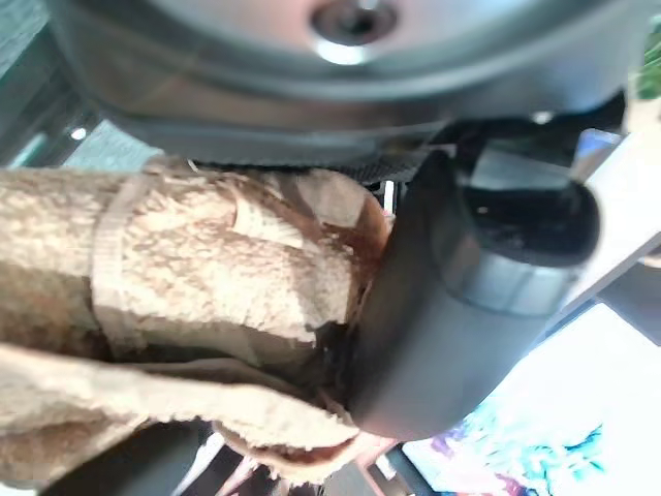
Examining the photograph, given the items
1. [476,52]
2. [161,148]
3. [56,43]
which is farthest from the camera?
[56,43]

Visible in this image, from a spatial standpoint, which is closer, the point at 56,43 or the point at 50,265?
the point at 50,265

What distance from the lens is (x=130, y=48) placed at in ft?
0.143

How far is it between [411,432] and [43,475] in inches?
3.97

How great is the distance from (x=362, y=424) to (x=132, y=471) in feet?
0.208

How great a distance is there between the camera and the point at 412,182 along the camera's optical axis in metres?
0.064

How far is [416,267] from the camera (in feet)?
0.201

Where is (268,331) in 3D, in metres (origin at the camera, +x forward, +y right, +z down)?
(0.076, -0.019, 0.017)

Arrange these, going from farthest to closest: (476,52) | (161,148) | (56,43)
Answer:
(56,43), (161,148), (476,52)

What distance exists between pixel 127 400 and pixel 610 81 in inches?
4.66

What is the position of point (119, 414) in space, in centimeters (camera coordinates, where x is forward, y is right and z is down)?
(8.4, -6.2, 4.1)

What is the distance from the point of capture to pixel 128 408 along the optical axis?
0.266 feet

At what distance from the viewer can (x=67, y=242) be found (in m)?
0.073

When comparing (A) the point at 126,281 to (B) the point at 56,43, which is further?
(B) the point at 56,43

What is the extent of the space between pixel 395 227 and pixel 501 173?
22 millimetres

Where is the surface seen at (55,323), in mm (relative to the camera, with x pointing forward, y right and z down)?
(77, -73, 15)

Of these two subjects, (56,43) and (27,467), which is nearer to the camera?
(27,467)

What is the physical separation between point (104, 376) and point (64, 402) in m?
0.016

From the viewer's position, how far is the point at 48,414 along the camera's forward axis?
0.080 metres

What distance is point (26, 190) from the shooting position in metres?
0.074

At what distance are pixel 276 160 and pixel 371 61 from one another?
2.9 cm

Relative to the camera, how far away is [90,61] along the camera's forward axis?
1.83 inches

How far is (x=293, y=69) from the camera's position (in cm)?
4.6
